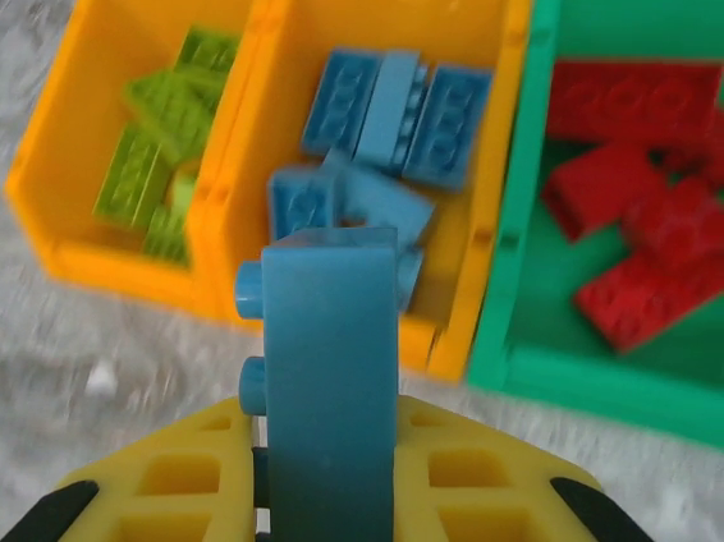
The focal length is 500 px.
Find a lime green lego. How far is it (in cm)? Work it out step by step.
Position in the image: (137, 180)
Opposite edges: (120, 224), (151, 141)
Size in the image = √((151 − 120)² + (224 − 141)²) = 89 px
Actual size ≈ 5.5 cm
Depth = focal length × actual size / size in the image = 500 × 5.5 / 89 = 30.9 cm
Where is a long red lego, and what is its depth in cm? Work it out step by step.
Position in the image: (651, 104)
Opposite edges: (632, 140), (635, 62)
Size in the image = √((635 − 632)² + (140 − 62)²) = 78 px
Actual size ≈ 3.5 cm
Depth = focal length × actual size / size in the image = 500 × 3.5 / 78 = 22.4 cm
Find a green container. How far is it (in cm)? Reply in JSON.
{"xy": [537, 350], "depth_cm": 20.4}
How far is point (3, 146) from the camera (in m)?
0.37
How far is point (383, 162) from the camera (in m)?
0.26
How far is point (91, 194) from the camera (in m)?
0.30
